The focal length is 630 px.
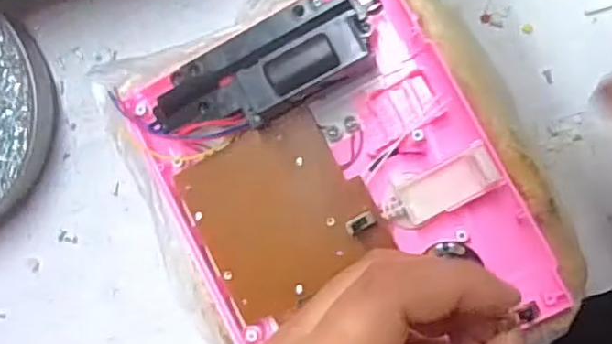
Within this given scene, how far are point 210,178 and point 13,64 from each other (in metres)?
0.13

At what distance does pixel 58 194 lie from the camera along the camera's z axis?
1.099 ft

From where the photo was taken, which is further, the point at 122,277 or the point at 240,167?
the point at 122,277

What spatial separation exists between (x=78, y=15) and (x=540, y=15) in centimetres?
23.2

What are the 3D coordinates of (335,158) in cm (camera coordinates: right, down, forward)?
(1.3, -0.6, 27.6)

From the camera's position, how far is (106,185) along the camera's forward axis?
1.082 ft

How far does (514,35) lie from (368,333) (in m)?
0.18

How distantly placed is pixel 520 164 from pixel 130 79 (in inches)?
6.87

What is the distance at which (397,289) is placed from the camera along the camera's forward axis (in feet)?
0.59

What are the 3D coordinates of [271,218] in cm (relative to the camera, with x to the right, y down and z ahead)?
(-1.5, 1.9, 27.5)

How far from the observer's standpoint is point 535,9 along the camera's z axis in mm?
288

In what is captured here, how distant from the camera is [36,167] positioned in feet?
1.09

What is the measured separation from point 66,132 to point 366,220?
16.9cm

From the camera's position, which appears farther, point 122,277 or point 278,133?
point 122,277

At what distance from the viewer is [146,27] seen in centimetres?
32.4

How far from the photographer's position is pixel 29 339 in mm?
340

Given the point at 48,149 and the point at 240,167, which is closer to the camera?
the point at 240,167

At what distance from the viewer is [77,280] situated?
33.4cm

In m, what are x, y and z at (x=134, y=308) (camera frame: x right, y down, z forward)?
(-0.087, 0.068, 0.330)

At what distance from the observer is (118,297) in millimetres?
331

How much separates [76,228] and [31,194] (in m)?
0.03
